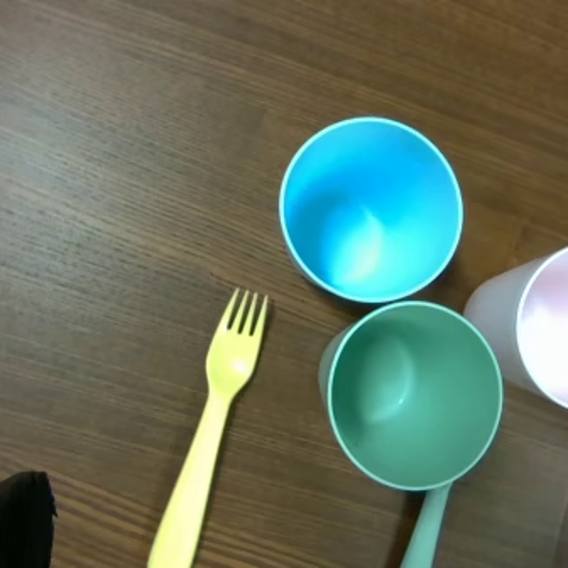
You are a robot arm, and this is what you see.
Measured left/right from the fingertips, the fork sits 4.3 centimetres left.
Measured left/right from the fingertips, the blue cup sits 3.0 centimetres right.
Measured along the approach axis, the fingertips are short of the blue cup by 22.6 centimetres.
